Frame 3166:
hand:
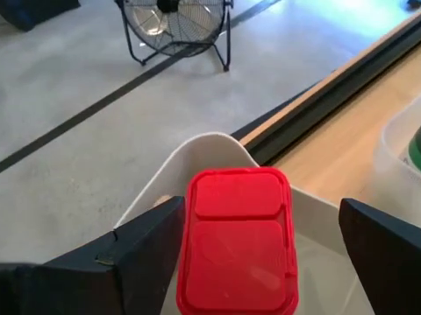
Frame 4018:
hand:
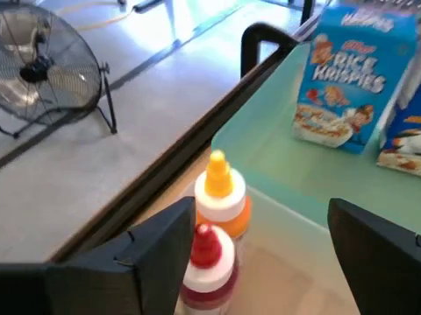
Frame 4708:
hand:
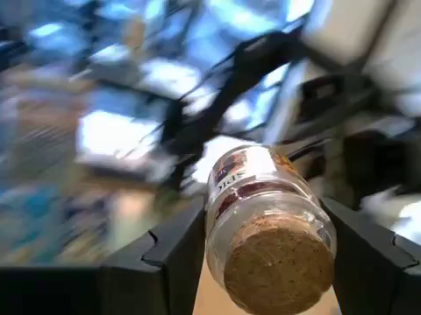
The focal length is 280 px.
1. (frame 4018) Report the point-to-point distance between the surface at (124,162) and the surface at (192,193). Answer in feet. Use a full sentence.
The distance of the surface at (124,162) from the surface at (192,193) is about 3.9 feet.
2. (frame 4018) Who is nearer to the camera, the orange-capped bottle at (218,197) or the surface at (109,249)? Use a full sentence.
Measured from the camera, the closer of the orange-capped bottle at (218,197) and the surface at (109,249) is the surface at (109,249).
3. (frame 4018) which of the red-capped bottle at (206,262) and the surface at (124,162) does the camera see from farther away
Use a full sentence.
Comparing how far the red-capped bottle at (206,262) and the surface at (124,162) are from the camera, the farther is the surface at (124,162).
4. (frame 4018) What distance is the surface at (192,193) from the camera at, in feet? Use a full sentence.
The distance from the camera to the surface at (192,193) comes out to 0.9 feet.
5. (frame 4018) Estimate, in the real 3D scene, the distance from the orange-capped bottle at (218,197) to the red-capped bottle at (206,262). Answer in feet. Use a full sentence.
Going straight from the orange-capped bottle at (218,197) to the red-capped bottle at (206,262) covers 0.1 feet.
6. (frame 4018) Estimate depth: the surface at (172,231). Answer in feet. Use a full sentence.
The distance from the camera to the surface at (172,231) is 0.3 feet.
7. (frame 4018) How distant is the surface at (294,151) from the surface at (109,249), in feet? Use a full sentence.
The actual distance between the surface at (109,249) and the surface at (294,151) is close to 0.8 feet.
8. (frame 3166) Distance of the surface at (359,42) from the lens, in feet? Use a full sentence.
The surface at (359,42) is at a depth of 4.9 feet.
